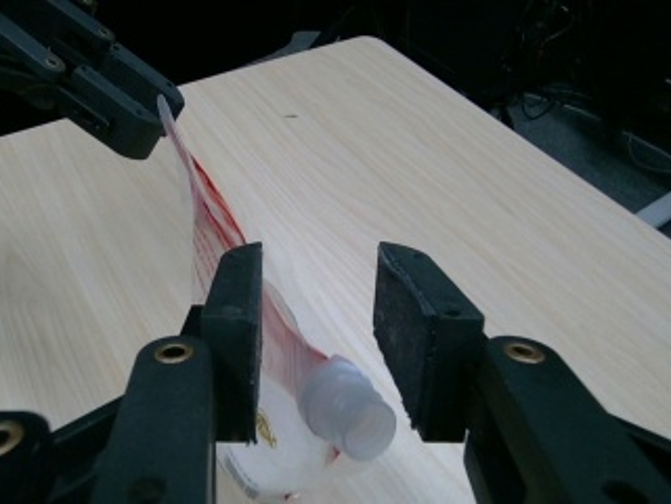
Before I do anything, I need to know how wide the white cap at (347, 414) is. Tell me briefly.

My estimate is 2.4 cm.

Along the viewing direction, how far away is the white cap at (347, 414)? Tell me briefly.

I'd estimate 10.7 cm.

